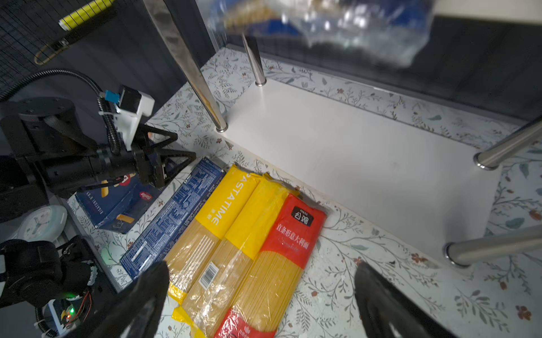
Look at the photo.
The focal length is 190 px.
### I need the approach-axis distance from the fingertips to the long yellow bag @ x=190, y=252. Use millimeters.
About 200 mm.

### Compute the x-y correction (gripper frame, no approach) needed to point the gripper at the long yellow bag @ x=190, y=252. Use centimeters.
14.4 cm to the left and 22.3 cm down.

